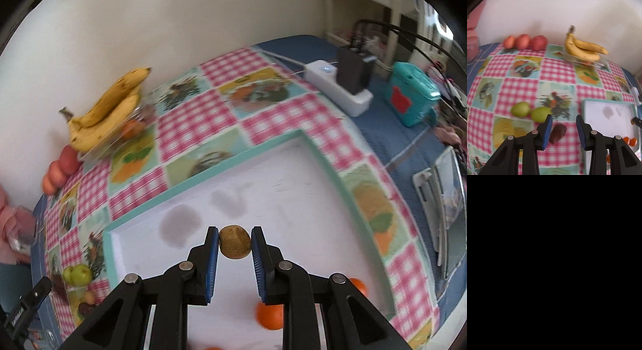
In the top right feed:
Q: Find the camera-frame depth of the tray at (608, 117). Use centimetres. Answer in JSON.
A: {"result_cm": 22.2}
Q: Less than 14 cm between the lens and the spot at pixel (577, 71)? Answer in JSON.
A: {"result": false}
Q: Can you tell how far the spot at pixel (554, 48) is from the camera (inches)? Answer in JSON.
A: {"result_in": 14.6}
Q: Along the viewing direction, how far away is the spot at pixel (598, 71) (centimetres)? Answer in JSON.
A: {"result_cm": 34.1}
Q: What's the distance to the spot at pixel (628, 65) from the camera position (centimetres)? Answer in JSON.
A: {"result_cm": 41.4}
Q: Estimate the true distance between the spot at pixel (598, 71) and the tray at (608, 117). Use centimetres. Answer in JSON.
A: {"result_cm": 21.6}
